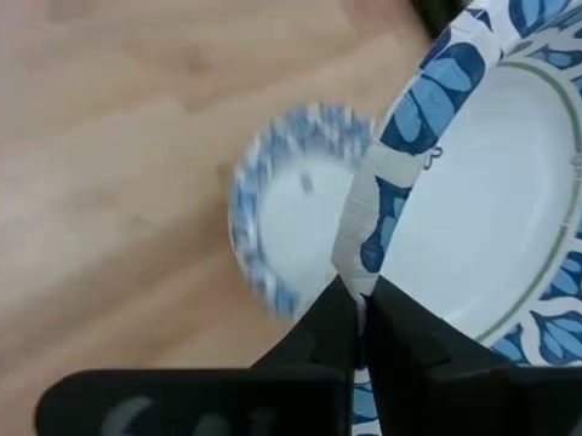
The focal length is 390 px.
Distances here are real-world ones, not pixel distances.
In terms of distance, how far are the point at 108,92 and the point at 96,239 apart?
0.358ft

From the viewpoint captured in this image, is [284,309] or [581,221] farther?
[284,309]

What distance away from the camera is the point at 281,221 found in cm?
32.0

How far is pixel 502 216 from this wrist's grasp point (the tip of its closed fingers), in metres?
0.104

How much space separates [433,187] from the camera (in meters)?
0.151

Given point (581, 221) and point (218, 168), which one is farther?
point (218, 168)

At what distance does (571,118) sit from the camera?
164 mm

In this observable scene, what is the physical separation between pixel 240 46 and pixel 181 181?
0.138 meters

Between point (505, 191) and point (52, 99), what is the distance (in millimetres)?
292

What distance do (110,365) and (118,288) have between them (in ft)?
0.165

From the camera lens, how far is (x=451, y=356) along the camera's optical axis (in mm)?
59

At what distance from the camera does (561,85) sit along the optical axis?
0.513 ft

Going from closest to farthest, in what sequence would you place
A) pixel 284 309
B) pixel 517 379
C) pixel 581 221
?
pixel 517 379
pixel 581 221
pixel 284 309

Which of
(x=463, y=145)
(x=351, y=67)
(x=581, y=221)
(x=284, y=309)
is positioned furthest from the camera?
(x=351, y=67)

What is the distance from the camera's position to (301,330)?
7.1 cm

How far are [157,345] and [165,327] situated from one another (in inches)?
0.52

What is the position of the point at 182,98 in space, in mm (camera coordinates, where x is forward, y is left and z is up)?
(323, 87, 96)

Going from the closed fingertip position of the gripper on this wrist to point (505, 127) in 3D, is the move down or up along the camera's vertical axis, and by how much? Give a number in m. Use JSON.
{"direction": "up", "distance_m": 0.058}

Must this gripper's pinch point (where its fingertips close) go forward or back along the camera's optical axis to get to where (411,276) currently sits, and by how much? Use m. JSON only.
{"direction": "forward", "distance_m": 0.052}

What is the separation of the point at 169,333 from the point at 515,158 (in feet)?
0.810

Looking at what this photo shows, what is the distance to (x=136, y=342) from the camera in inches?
10.88

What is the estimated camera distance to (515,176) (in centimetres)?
16.9

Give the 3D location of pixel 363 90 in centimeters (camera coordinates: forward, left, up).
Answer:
(40.9, -7.6, 13.4)

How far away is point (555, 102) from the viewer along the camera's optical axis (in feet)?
0.525

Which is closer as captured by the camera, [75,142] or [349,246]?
[349,246]

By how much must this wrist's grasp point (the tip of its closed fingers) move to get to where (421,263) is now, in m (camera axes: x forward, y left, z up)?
(0.053, -0.037, 0.001)

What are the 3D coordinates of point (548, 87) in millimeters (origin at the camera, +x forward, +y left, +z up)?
(156, -108, 55)
